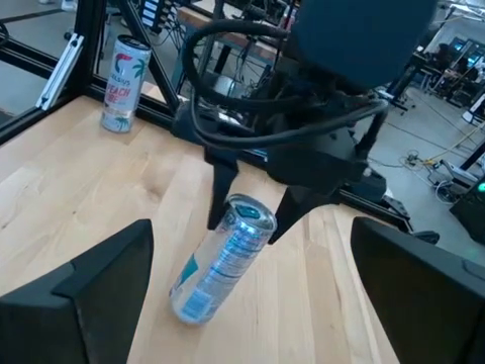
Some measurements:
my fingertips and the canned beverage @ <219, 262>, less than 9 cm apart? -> No
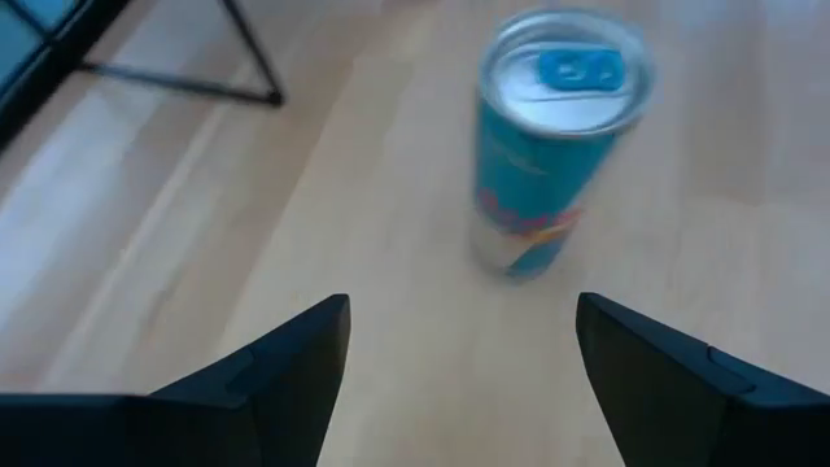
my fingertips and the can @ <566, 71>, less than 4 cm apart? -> No
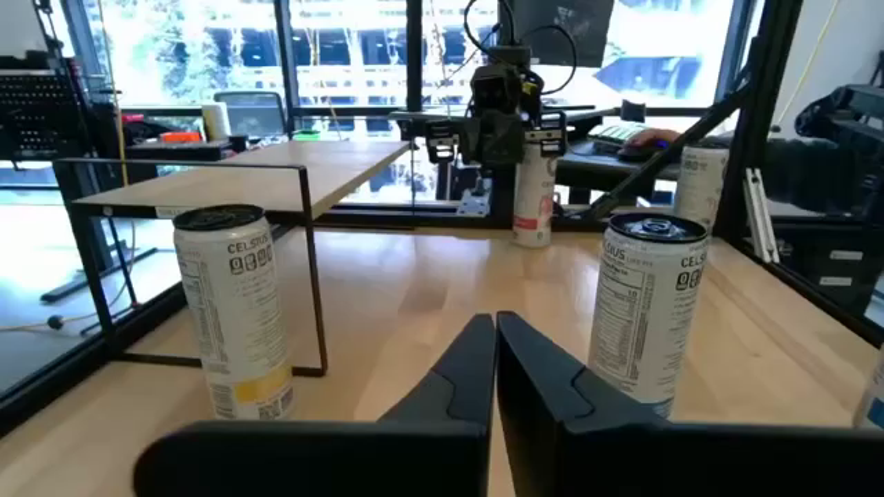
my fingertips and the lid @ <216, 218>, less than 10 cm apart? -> No
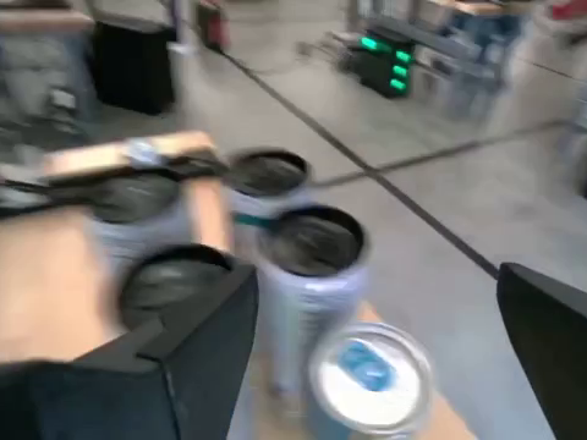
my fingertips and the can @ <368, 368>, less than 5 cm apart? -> No
